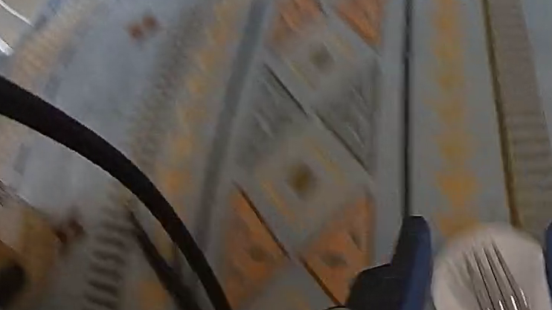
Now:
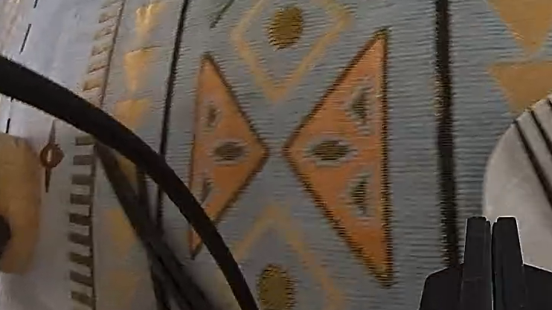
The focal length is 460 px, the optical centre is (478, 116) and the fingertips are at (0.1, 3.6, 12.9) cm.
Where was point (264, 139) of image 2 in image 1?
[284, 247]
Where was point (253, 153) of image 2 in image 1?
[275, 256]
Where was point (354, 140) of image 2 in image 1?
[350, 255]
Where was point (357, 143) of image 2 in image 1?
[351, 256]
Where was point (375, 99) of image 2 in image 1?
[363, 231]
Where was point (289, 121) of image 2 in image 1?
[303, 238]
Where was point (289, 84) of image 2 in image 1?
[302, 214]
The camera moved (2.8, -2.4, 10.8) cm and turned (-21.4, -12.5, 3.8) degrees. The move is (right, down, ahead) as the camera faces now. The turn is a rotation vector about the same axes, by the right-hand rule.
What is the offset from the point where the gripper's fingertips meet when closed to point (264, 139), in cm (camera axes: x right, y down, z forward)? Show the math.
Match in image 1: (284, 247)
Lens distortion: significant, but it mostly cancels in the depth
With the camera's turn undone = (284, 247) rotated by (21.4, 12.5, -3.8) degrees = (402, 77)
Shift in x = 402 - 264 = 138 px
Pixels from centre = 402 - 478 = -76 px
Depth = (focal length * move right - pixels from centre * move ahead) / shift = (460 * 2.8 - (-76) * 10.8) / 138 = (1288 - (-820.8)) / 138 = 2108.8 / 138 = 15.3 cm
Right of the camera ~ -7.8 cm
Down from the camera ~ 0.8 cm
From the fingertips = (right, down, depth) - fingertips = (-7.8, 0.8, 15.3) - (0.1, 3.6, 12.9) = (-7.9, -2.8, 2.4) cm
If I closed now, would that point be between the fingertips? no
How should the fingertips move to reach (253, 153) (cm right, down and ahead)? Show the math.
Match in image 1: (275, 256)
Lens distortion: significant, but it mostly cancels in the depth
With the camera's turn undone = (275, 256) rotated by (21.4, 12.5, -3.8) degrees = (396, 85)
Shift in x = 396 - 253 = 143 px
Pixels from centre = 396 - 478 = -82 px
Depth = (focal length * move right - pixels from centre * move ahead) / shift = (460 * 2.8 - (-82) * 10.8) / 143 = (1288 - (-885.6)) / 143 = 2173.6 / 143 = 15.2 cm
Right of the camera ~ -8.2 cm
Down from the camera ~ 1.4 cm
From the fingertips = (right, down, depth) - fingertips = (-8.2, 1.4, 15.2) - (0.1, 3.6, 12.9) = (-8.3, -2.2, 2.3) cm
If I closed now, would that point be between the fingertips? no
